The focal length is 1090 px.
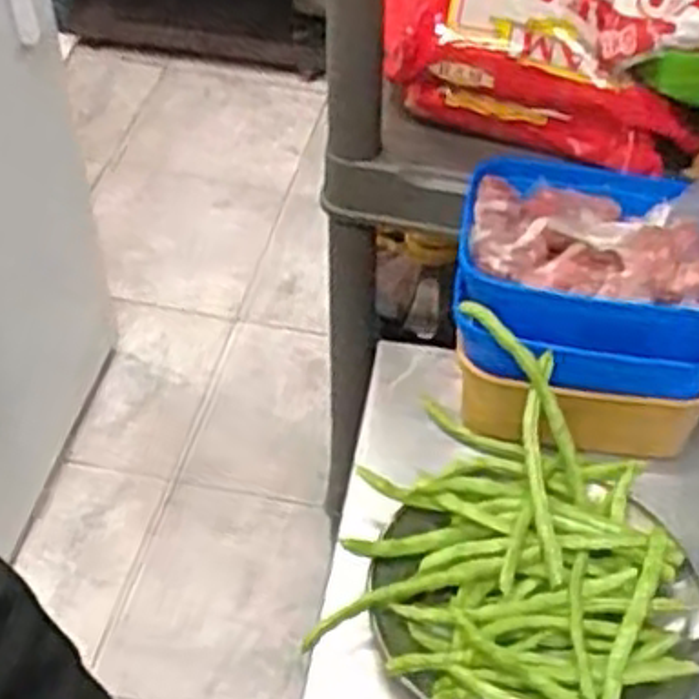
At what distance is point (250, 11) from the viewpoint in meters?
2.83

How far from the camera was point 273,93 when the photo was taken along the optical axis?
2.69 m

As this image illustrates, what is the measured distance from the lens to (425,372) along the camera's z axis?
88.4cm

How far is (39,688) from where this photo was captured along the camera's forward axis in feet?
1.27

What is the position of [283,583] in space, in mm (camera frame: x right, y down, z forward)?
(-105, 374, 1721)

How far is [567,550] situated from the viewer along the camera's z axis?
2.311 ft

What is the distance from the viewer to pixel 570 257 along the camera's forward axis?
2.524ft

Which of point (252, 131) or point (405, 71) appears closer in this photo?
point (405, 71)

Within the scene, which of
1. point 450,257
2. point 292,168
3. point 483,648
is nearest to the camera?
point 483,648

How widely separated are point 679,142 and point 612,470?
0.863 ft

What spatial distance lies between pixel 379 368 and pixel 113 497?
1074 millimetres

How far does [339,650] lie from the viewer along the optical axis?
685mm

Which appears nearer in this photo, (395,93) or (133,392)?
(395,93)

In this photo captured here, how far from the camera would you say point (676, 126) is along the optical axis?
82.1 cm

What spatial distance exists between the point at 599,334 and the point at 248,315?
4.940 ft

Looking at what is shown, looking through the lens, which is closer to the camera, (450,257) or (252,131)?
(450,257)

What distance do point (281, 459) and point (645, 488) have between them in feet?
3.78

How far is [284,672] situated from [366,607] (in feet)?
3.17

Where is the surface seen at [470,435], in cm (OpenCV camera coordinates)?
(9.3, 6.7, 82.6)

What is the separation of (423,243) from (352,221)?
111mm

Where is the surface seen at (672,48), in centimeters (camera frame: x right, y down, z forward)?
(23.2, -21.5, 78.2)

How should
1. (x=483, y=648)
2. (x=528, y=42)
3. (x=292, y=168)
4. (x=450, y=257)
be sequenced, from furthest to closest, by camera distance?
(x=292, y=168) > (x=450, y=257) > (x=528, y=42) > (x=483, y=648)

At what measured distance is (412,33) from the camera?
83.9 cm
